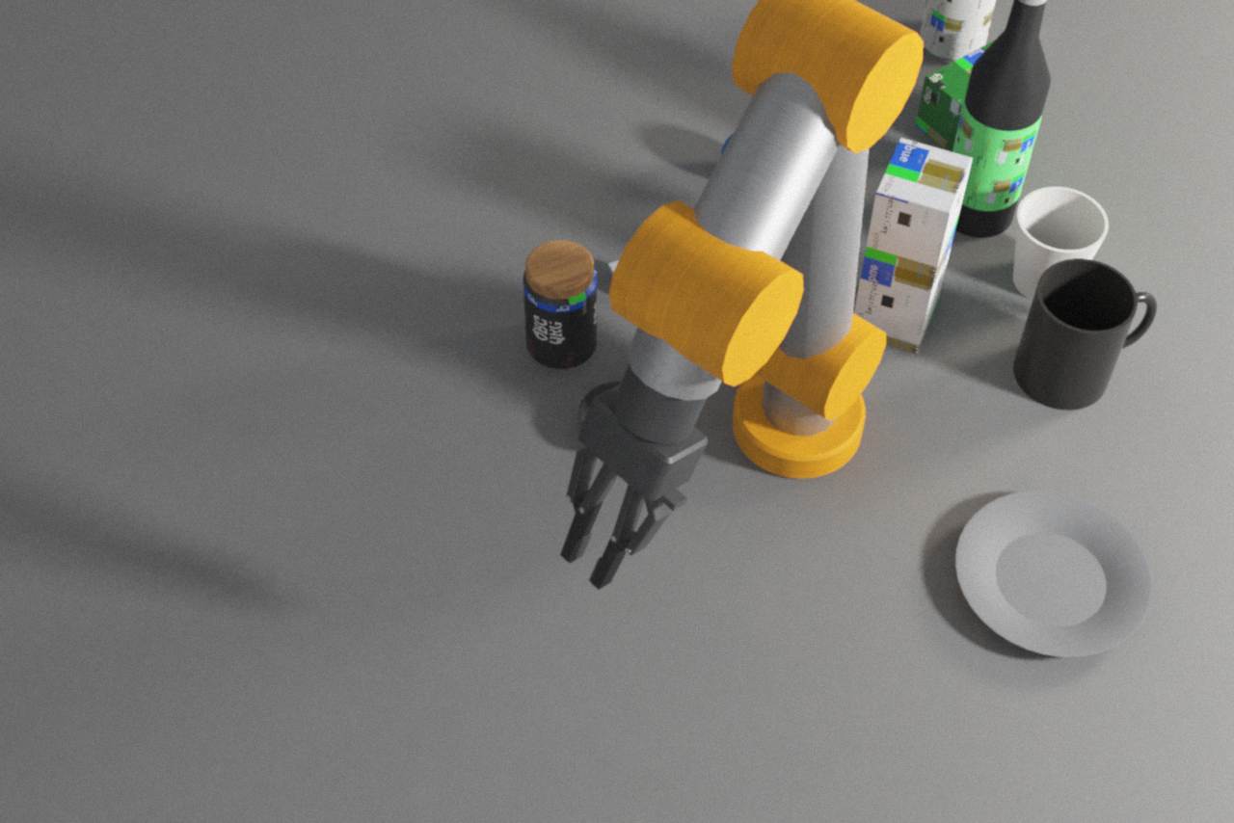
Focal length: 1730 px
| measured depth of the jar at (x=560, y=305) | 1.59 m |
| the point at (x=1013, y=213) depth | 1.78 m |
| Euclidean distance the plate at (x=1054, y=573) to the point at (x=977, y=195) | 0.42 m |
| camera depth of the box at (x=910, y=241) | 1.57 m |
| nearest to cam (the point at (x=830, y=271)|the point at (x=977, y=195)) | the point at (x=830, y=271) |
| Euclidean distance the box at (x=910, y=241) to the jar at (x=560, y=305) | 0.32 m |
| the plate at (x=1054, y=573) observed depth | 1.53 m |
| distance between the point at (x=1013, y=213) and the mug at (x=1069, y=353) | 0.25 m |
